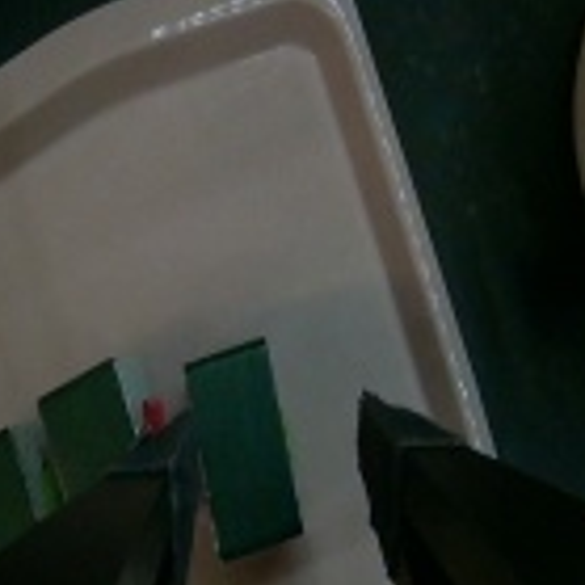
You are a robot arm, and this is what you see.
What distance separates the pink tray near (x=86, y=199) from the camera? roughly 19.4 cm
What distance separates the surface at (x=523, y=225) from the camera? roughly 20.7 cm
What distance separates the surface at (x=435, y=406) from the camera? roughly 19.7 cm
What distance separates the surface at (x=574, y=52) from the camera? roughly 21.4 cm
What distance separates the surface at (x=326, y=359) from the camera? roughly 19.6 cm
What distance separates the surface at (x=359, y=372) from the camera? roughly 19.6 cm
